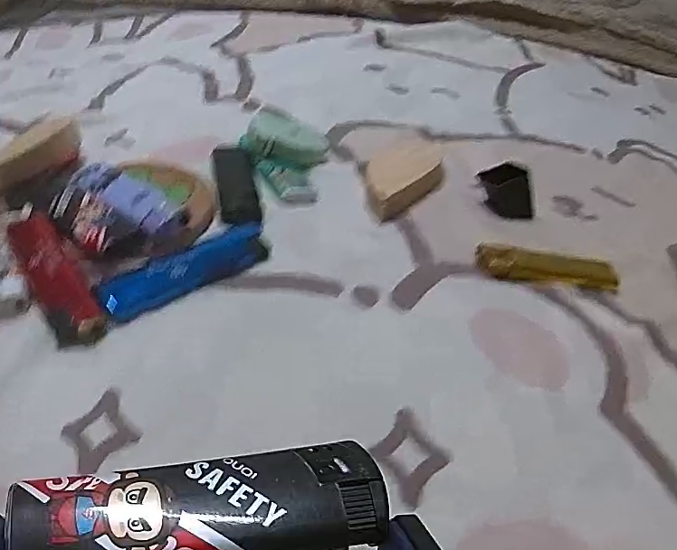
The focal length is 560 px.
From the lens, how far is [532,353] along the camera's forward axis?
0.218m

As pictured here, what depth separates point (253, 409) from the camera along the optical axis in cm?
17.8

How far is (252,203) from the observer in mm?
273

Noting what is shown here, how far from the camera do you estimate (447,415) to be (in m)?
0.186

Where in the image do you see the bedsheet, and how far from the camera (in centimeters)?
(286, 369), 19.5 centimeters

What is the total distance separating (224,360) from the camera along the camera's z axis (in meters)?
0.195

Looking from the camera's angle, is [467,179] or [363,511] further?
[467,179]

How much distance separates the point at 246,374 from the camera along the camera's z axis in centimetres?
19.1

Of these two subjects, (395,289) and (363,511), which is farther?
(395,289)

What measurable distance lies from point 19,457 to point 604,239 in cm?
31.6

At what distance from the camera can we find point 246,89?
42.3 centimetres

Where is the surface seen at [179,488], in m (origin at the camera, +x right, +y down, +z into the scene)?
(-0.031, 0.042, 0.102)

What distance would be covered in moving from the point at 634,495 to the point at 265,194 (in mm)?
227

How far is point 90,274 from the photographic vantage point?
0.719ft

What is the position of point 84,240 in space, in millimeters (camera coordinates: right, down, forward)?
(-108, -18, 223)

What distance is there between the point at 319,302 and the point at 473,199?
14.3 centimetres

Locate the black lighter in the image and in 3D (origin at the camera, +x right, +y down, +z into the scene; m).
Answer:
(195, 523), at (-0.026, 0.048, 0.097)

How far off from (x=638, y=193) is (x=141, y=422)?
37.0 cm

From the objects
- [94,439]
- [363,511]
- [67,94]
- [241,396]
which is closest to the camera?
[363,511]
